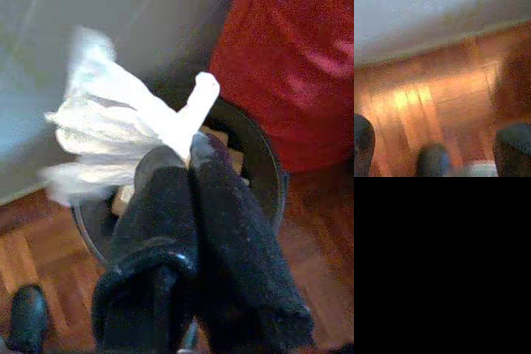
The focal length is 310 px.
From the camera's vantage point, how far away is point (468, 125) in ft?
2.134

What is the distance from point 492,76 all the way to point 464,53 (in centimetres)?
7.5

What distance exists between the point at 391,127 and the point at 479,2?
0.983ft

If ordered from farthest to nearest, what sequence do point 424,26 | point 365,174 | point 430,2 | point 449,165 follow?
point 449,165
point 424,26
point 430,2
point 365,174

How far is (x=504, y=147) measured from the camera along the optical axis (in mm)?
95

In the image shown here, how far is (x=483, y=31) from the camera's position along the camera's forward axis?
2.180 feet

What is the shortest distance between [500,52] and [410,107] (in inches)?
8.71

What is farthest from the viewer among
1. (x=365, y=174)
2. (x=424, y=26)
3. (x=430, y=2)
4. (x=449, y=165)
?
(x=449, y=165)

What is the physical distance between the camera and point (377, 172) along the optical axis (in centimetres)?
61.9

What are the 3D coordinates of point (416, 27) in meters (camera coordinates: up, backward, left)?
(0.101, -0.524, 0.044)

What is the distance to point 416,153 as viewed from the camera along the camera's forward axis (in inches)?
24.89

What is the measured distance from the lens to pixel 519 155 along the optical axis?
84 mm

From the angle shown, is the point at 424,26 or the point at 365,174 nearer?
the point at 365,174

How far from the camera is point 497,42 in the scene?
0.673 meters

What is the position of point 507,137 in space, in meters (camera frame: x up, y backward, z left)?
(-0.015, -0.095, -0.020)

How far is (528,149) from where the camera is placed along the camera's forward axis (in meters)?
0.081

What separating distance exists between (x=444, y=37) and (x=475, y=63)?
3.57 inches

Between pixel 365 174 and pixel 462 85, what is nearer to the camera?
pixel 365 174

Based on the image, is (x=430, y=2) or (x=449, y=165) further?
(x=449, y=165)

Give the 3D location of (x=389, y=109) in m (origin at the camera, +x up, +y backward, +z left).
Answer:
(-0.044, -0.633, 0.110)

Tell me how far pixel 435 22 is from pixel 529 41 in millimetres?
243

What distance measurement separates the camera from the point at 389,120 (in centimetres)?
63.1

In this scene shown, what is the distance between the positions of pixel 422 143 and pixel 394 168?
3.07 inches
